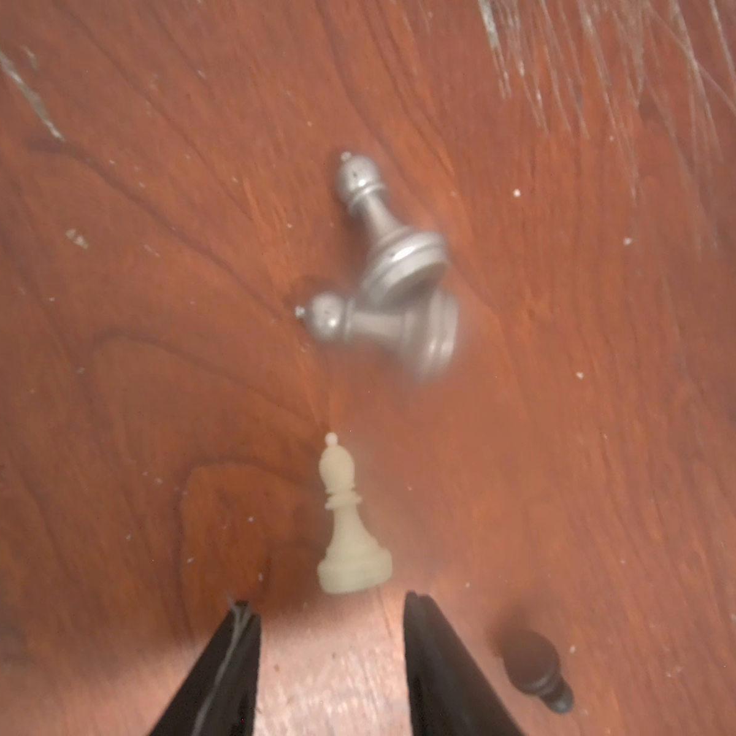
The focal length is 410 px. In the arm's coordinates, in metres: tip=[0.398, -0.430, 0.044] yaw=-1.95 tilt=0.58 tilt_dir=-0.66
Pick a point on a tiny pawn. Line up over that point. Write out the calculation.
Tiny pawn: pixel (536, 670)
Going straight down, the gripper lands at: (328, 582)
Error right in the image ≈ 0.068 m
Error up in the image ≈ -0.034 m
Image right, in the arm's axes = (cos(yaw), sin(yaw)) = (cos(-1.95), sin(-1.95)) = (-0.370, -0.929)
Image up, in the arm's axes = (-sin(yaw), cos(yaw)) = (0.929, -0.370)
Move = error right * image right + error up * image up = 0.068 * (-0.370, -0.929) + (-0.034) * (0.929, -0.370) = (-0.057, -0.051) m
Goal = tip + move = (0.398, -0.430) + (-0.057, -0.051) = (0.341, -0.481) m
Distance to move = sqrt((-0.057)^2 + (-0.051)^2) = 0.076 m
Lined up already (within 0.02 m)? 0.076 >= 0.02, so no
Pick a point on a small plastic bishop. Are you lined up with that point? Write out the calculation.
Small plastic bishop: pixel (346, 522)
Going straight down, the gripper lands at: (328, 582)
Error right in the image ≈ 0.006 m
Error up in the image ≈ 0.013 m
Image right, in the arm's axes = (cos(yaw), sin(yaw)) = (cos(-1.95), sin(-1.95)) = (-0.370, -0.929)
Image up, in the arm's axes = (-sin(yaw), cos(yaw)) = (0.929, -0.370)
Move = error right * image right + error up * image up = 0.006 * (-0.370, -0.929) + 0.013 * (0.929, -0.370) = (0.010, -0.010) m
Goal = tip + move = (0.398, -0.430) + (0.010, -0.010) = (0.408, -0.440) m
Distance to move = sqrt(0.010^2 + (-0.010)^2) = 0.014 m
Lined up (within 0.02 m)? 0.014 < 0.02, so yes
